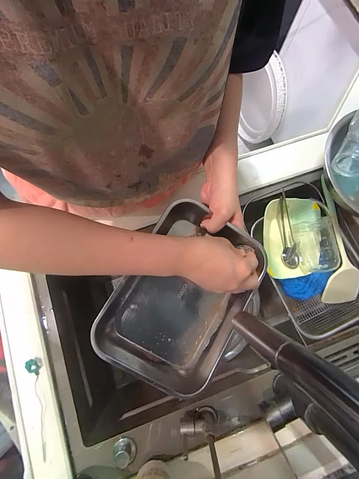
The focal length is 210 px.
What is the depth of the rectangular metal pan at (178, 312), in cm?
32.4
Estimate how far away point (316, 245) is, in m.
0.481
